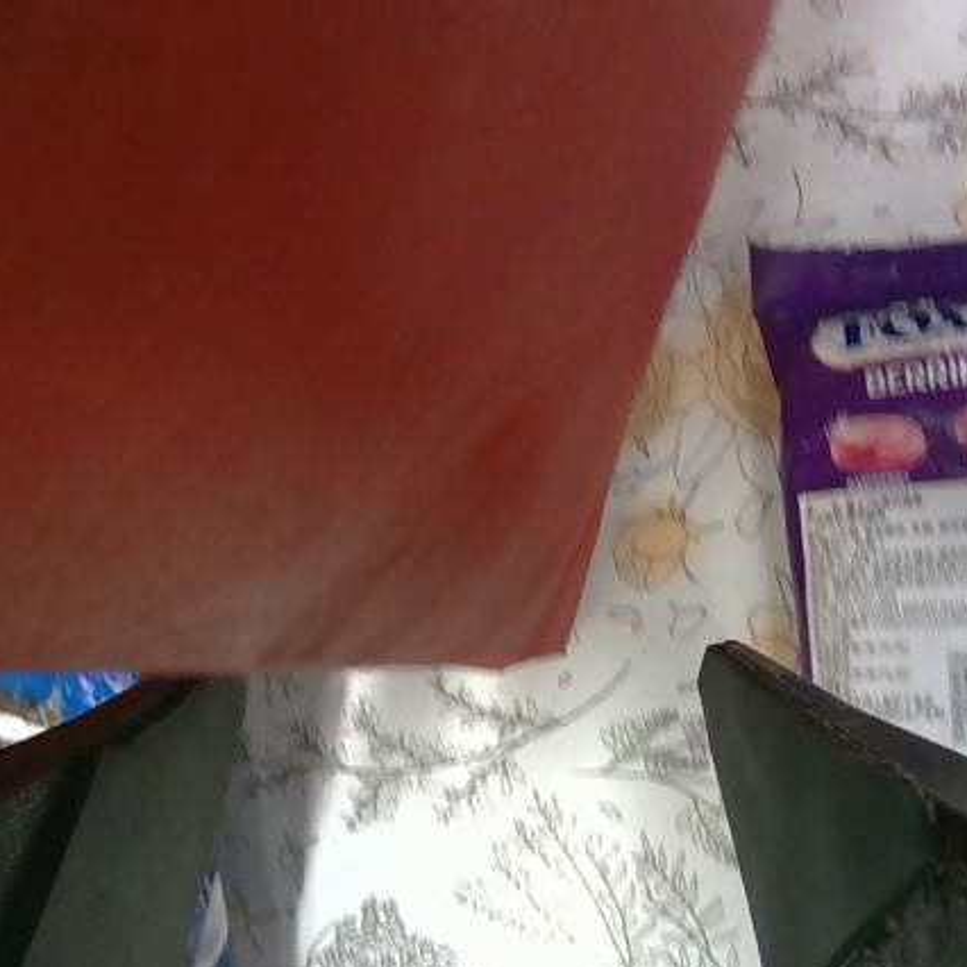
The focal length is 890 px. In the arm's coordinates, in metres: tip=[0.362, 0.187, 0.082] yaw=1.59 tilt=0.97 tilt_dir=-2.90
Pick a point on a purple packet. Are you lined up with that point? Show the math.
Purple packet: at (929, 368)
Where the gripper would land if lowered straight down: (563, 648)
Error right in the image ~ 0.079 m
Error up in the image ~ 0.056 m
Image right, in the arm's axes = (cos(yaw), sin(yaw)) = (cos(1.59), sin(1.59)) = (-0.019, 1.000)
Image up, in the arm's axes = (-sin(yaw), cos(yaw)) = (-1.000, -0.019)
Move = error right * image right + error up * image up = 0.079 * (-0.019, 1.000) + 0.056 * (-1.000, -0.019) = (-0.058, 0.078) m
Target = tip + move = (0.362, 0.187) + (-0.058, 0.078) = (0.304, 0.265) m
Length of the move = sqrt((-0.058)**2 + 0.078**2) = 0.097 m
Lined up (within 0.02 m)? 0.097 >= 0.02, so no
